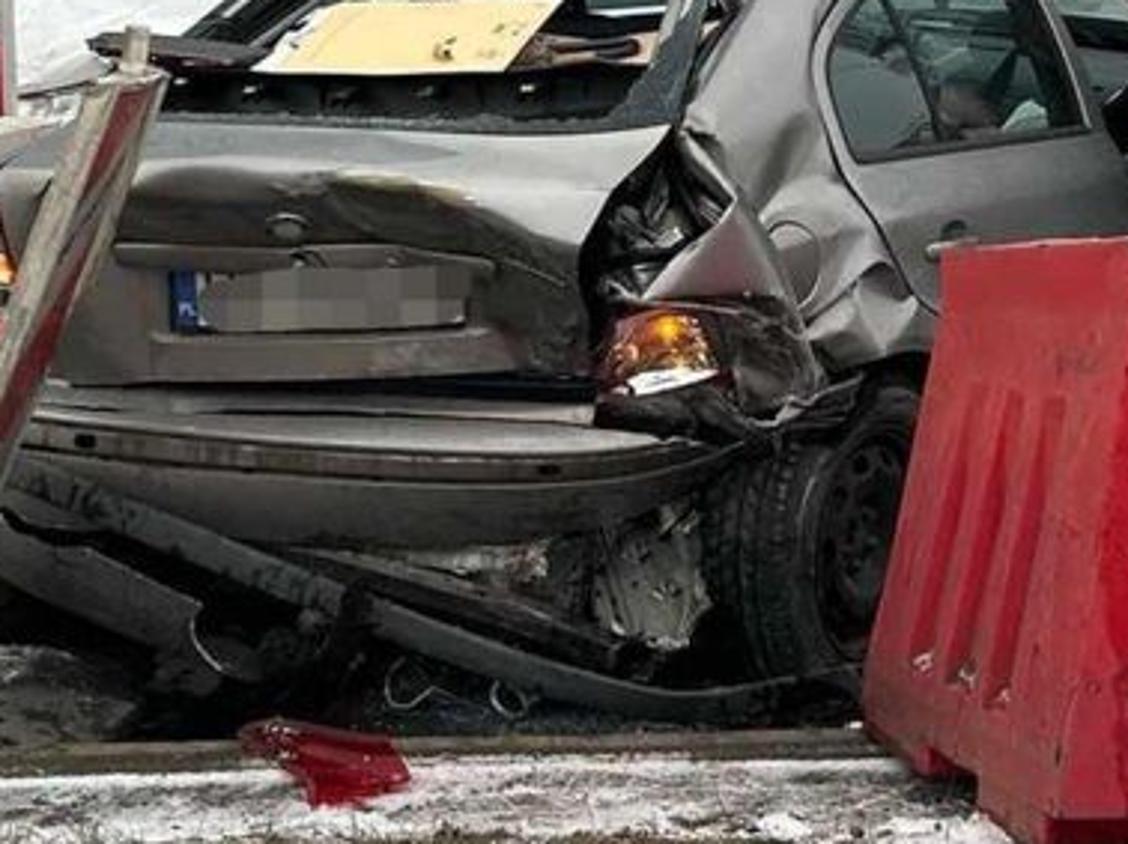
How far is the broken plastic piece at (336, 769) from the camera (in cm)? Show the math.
Opposite edges: (243, 750), (413, 777)
Real size ≈ 29.1 cm
Size in the image = √((413 - 243)² + (777 - 750)²) = 172 px
Focal length ≈ 2790 px
Depth = focal length × real size / size in the image = 2790 × 29.1 / 172 = 472.0 cm
